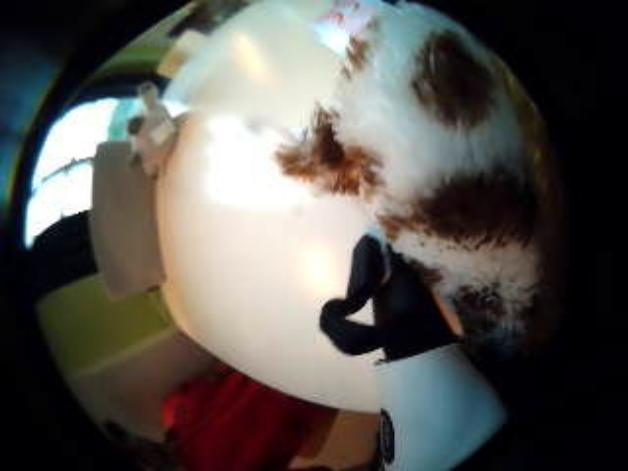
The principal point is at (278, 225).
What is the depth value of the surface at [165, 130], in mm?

It's about 157 mm away.

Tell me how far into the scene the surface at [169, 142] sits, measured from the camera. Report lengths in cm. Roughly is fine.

17 cm.

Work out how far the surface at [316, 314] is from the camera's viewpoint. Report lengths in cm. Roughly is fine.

Around 10 cm.

